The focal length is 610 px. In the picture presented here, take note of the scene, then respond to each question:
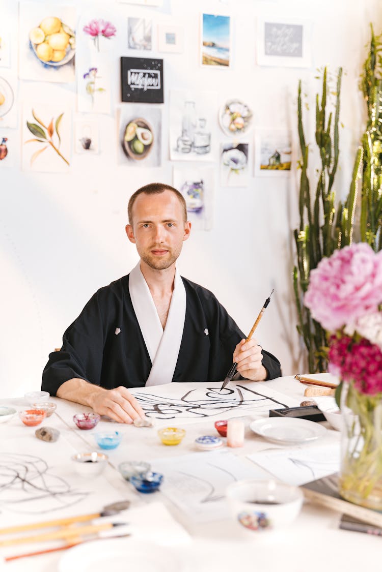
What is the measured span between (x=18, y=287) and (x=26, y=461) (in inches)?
74.5

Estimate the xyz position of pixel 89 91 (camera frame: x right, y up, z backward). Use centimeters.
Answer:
(-51, 99, -311)

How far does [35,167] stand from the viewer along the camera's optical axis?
306cm

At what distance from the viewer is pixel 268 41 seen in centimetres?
339

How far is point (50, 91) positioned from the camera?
306 cm

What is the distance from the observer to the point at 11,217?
3037 millimetres

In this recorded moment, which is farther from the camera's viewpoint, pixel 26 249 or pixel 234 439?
pixel 26 249

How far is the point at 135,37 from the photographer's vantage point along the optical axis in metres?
3.16

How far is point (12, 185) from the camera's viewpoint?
3.03 metres

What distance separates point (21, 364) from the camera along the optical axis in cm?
310

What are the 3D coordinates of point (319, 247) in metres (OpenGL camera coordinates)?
(0.72, 0.22, -3.44)

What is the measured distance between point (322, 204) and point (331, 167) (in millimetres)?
221

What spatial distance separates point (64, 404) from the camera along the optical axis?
1.74 metres

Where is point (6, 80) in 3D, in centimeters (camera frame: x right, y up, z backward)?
(-90, 101, -300)

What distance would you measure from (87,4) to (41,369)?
1860mm

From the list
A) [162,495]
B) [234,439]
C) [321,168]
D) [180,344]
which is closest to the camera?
[162,495]

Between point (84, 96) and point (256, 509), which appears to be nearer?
point (256, 509)

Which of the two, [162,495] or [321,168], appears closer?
[162,495]

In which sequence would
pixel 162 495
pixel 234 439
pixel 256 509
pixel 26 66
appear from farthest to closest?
pixel 26 66, pixel 234 439, pixel 162 495, pixel 256 509

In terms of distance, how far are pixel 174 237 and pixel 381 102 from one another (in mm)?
1863

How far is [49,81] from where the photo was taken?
10.0ft

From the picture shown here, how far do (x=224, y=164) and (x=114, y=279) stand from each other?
0.87 meters

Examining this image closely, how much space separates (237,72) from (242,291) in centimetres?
121
